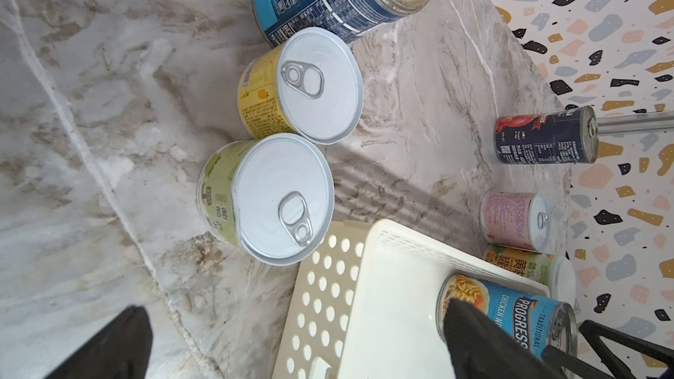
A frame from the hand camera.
Q1. Next, the distance between the basket at pixel (329,352) and the pink can at pixel (515,215).
A1. 353 mm.

Q2. how big is the pink can lengthwise
A2. 97 mm.

Q3. Can you tell how far the pink can is from the camera?
A3. 415 mm.

